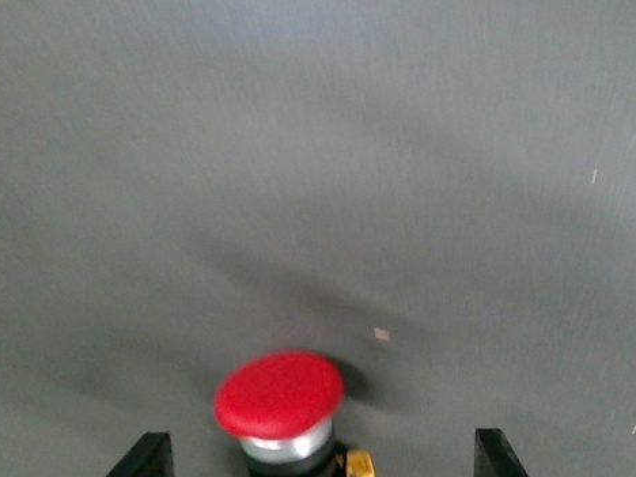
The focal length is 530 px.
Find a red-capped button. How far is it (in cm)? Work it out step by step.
Pixel: (277, 396)
Endpoints: (216, 395), (341, 395)
Span in pixels = 341 - 216 = 125 px
Real span ≈ 3.8 cm
Depth = focal length · real span / span in pixels = 530 · 3.8 / 125 = 16.1 cm
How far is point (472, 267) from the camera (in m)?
0.165
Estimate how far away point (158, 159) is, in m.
0.157
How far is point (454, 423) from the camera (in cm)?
18.5
